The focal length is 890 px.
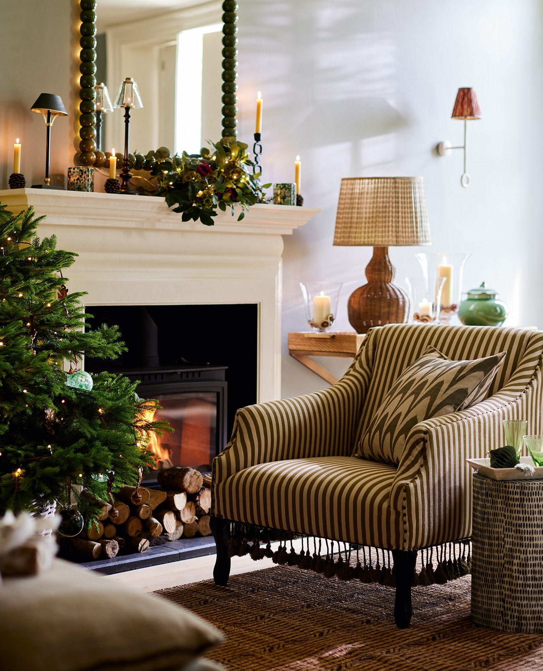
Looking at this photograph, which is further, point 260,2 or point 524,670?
point 260,2

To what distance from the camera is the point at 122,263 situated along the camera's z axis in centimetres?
341

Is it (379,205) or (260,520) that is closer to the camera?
(260,520)

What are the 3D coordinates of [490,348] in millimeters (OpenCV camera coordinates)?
(713, 43, 2893)

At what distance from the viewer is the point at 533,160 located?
5.49 metres

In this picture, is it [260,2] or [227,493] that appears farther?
[260,2]

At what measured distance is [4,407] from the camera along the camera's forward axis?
2543 mm

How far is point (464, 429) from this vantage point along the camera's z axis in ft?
8.31

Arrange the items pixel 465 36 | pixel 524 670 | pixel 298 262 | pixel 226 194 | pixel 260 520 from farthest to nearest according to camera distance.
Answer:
pixel 465 36
pixel 298 262
pixel 226 194
pixel 260 520
pixel 524 670

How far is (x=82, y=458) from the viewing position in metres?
2.56

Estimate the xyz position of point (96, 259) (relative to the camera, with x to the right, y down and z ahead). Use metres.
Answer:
(-0.65, -0.29, 3.32)

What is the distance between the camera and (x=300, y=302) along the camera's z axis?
13.9 feet

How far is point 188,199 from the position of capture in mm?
3453

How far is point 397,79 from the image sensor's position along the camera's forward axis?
465cm

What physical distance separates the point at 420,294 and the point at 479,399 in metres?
1.70

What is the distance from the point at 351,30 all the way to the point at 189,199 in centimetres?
157

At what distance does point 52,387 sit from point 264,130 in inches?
75.0

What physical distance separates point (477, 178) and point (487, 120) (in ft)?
1.18

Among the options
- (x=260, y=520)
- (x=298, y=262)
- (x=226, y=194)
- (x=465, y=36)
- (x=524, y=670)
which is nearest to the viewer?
(x=524, y=670)

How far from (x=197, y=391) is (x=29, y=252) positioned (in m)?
1.21

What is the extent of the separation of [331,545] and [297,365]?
134 centimetres

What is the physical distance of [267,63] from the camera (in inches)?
160

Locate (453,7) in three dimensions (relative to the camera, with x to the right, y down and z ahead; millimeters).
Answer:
(1013, -1826, 4945)
